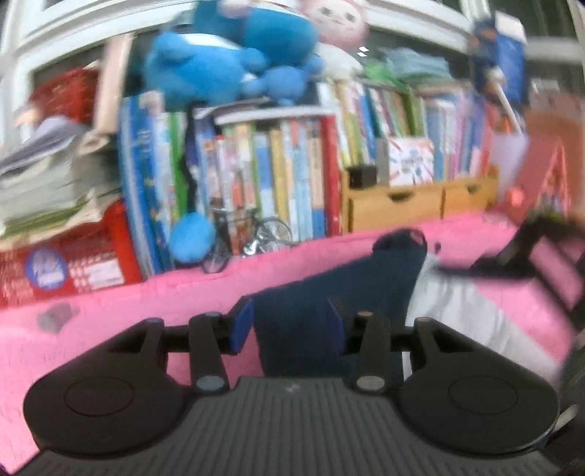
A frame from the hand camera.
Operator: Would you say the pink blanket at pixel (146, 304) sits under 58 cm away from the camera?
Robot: yes
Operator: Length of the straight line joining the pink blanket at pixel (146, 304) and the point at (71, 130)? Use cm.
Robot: about 27 cm
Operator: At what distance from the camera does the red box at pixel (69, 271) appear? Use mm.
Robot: about 337 mm
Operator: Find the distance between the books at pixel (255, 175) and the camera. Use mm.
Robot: about 450 mm
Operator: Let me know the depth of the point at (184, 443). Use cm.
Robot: about 4 cm
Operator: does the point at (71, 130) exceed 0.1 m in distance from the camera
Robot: yes
